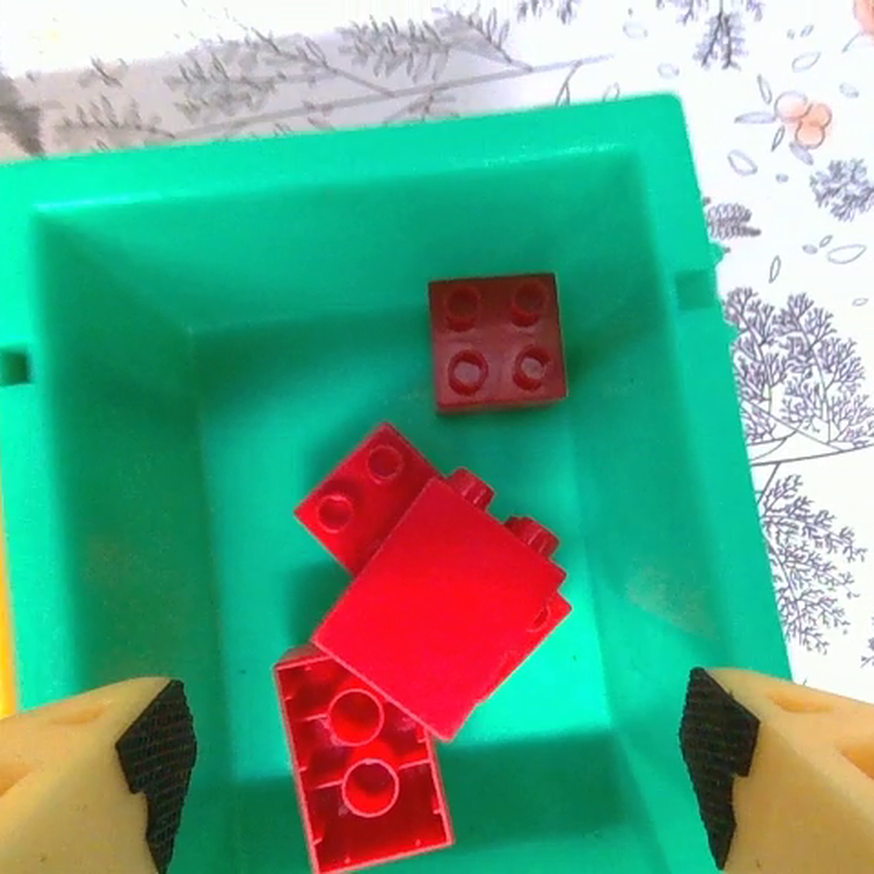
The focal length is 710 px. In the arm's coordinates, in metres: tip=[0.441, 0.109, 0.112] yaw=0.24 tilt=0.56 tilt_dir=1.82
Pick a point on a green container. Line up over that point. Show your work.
Green container: pixel (117, 439)
Where the gripper would land: (437, 654)
Gap right in the image ≈ -0.062 m
Gap up in the image ≈ 0.041 m
Image right, in the arm's axes = (cos(yaw), sin(yaw)) = (cos(0.24), sin(0.24)) = (0.971, 0.238)
Image up, in the arm's axes = (-sin(yaw), cos(yaw)) = (-0.238, 0.971)
Move = gap right × image right + gap up × image up = -0.062 × (0.971, 0.238) + 0.041 × (-0.238, 0.971) = (-0.070, 0.025) m
New position = tip + move = (0.441, 0.109) + (-0.070, 0.025) = (0.371, 0.134) m
Length of the move = √((-0.070)² + 0.025²) = 0.074 m
Lined up to begin with (within 0.02 m)? 0.074 ≥ 0.02, so no
